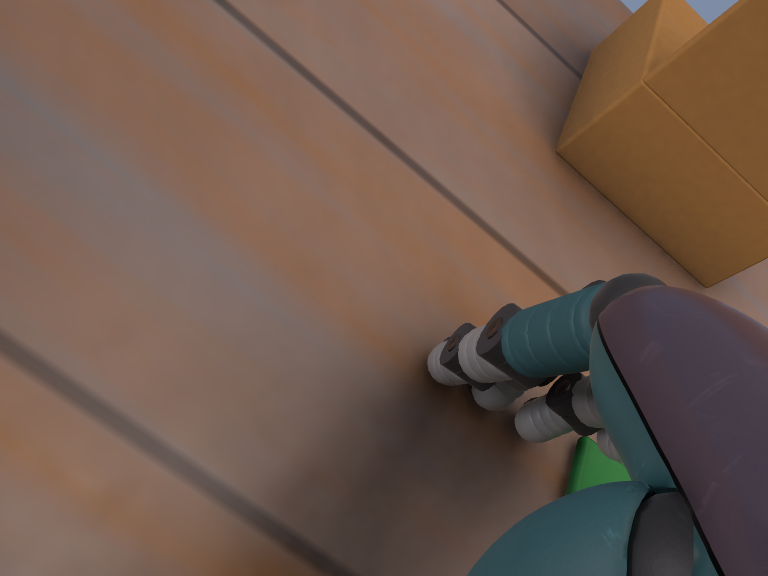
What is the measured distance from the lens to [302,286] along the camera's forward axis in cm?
21.3

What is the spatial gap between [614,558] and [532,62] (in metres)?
0.296

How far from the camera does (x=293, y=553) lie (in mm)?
176

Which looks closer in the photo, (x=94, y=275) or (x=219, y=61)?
(x=94, y=275)

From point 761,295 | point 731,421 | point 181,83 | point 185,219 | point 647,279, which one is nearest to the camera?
point 731,421

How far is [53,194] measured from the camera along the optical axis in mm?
183

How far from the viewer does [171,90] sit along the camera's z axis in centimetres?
21.8

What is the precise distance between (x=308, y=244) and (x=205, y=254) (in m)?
0.034

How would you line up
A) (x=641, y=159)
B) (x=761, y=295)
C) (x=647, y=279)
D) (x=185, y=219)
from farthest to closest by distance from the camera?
(x=761, y=295)
(x=641, y=159)
(x=185, y=219)
(x=647, y=279)

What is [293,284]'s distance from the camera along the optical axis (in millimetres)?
211

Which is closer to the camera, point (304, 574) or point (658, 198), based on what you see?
point (304, 574)

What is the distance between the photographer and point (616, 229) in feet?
1.057

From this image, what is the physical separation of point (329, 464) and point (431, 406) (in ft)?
0.135

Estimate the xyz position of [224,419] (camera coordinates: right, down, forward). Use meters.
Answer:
(-0.040, 0.033, 0.181)

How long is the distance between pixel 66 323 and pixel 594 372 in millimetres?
119

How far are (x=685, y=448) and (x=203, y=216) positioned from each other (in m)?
0.147

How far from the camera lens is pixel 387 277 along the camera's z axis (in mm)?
233

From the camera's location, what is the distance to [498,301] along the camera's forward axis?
0.257m

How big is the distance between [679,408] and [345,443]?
0.113 m

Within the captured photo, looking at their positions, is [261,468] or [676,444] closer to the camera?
[676,444]

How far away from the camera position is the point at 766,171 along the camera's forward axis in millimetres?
292

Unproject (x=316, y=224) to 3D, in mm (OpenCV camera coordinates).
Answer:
(-21, -20, 226)

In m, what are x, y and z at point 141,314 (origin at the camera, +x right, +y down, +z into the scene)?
(-0.060, 0.007, 0.181)
